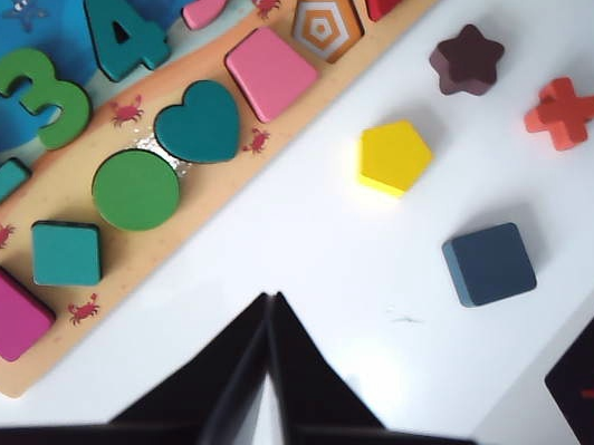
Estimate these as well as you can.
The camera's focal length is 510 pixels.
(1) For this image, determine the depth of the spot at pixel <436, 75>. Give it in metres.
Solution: 0.281 m
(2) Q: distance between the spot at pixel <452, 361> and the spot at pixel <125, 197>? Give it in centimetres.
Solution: 17.2 cm
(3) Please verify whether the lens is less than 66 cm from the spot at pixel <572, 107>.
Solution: yep
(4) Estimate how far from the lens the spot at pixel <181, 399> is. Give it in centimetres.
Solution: 7.3 cm
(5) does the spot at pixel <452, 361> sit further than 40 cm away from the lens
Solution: nope
